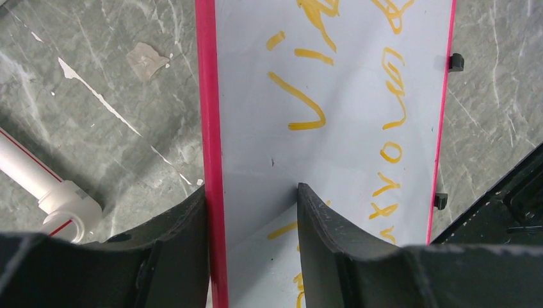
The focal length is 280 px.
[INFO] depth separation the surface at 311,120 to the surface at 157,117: 12.9 cm.
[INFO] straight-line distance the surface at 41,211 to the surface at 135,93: 15.5 cm.
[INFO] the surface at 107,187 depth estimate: 28.3 cm.
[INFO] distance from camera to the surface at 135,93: 27.1 cm.
